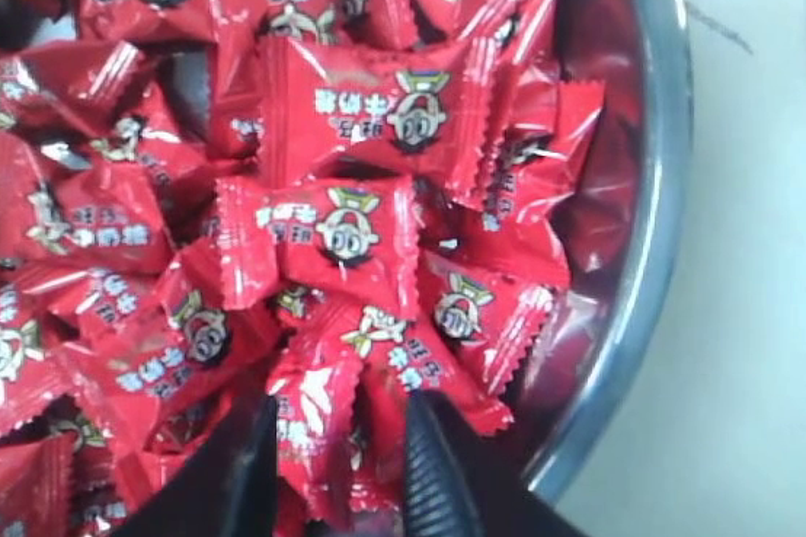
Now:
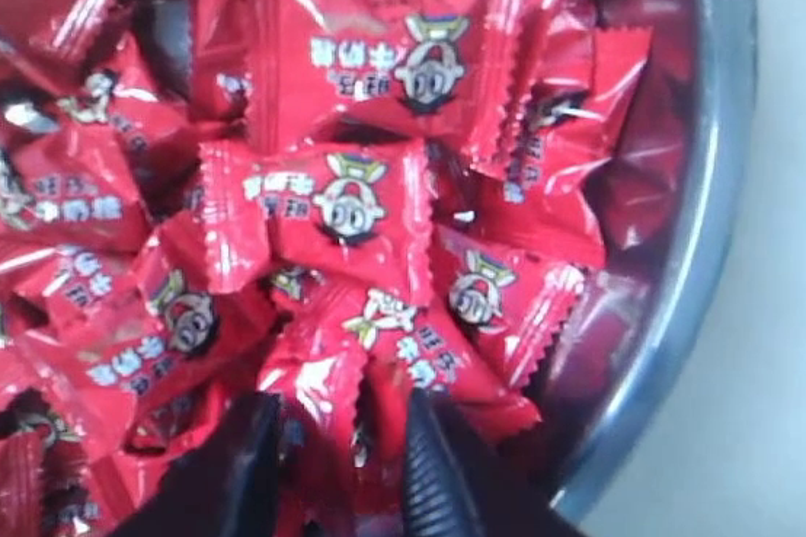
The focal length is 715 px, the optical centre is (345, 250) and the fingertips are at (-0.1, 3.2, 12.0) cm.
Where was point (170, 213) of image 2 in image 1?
[190, 240]
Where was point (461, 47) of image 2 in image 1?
[443, 97]
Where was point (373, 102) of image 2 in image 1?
[368, 143]
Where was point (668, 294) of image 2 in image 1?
[622, 310]
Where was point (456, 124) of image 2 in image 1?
[439, 162]
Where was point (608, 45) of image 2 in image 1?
[570, 96]
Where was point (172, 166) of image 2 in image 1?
[192, 199]
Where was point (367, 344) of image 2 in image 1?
[362, 353]
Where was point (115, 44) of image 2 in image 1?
[142, 92]
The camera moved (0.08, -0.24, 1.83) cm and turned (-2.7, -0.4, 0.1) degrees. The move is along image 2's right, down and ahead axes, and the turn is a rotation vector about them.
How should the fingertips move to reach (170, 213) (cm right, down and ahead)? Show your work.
Match in image 1: (190, 240)
Lens distortion: small
With the camera's turn undone = (190, 240) rotated by (2.7, 0.4, -0.1) degrees = (195, 207)
Disparity in x = 195 - 170 = 25 px
Pixels from centre = 195 - 345 = -150 px
Depth = (focal length * move right - pixels from centre * move ahead) / disparity = (715 * 0.08 - (-150) * 1.83) / 25 = (57.2 - (-274.5)) / 25 = 331.7 / 25 = 13.3 cm
Right of the camera = (x - centre x) * depth / focal length = (170 - 345) * 13.3 / 715 = -3.3 cm
Down from the camera = (y - centre y) * depth / focal length = (213 - 250) * 13.3 / 715 = -0.7 cm
From the fingertips = (right, down, depth) - fingertips = (-3.3, -0.7, 13.3) - (-0.1, 3.2, 12.0) = (-3.2, -3.9, 1.3) cm
Between the fingers? no
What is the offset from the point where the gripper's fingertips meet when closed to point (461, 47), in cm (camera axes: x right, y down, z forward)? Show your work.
Match in image 1: (443, 97)
Lens distortion: small
With the camera's turn undone = (443, 97) rotated by (2.7, 0.4, -0.1) degrees = (449, 61)
Disparity in y = 61 - 47 = 14 px
Pixels from centre = 61 - 250 = -189 px
Depth = (focal length * move down - pixels from centre * move ahead) / disparity = (715 * (-0.24) - (-189) * 1.83) / 14 = (-171.6 - (-345.87)) / 14 = 174.27 / 14 = 12.4 cm
Right of the camera = (x - centre x) * depth / focal length = (461 - 345) * 12.4 / 715 = 2.0 cm
Down from the camera = (y - centre y) * depth / focal length = (47 - 250) * 12.4 / 715 = -3.5 cm
From the fingertips = (right, down, depth) - fingertips = (2.0, -3.5, 12.4) - (-0.1, 3.2, 12.0) = (2.1, -6.7, 0.4) cm
Between the fingers? no
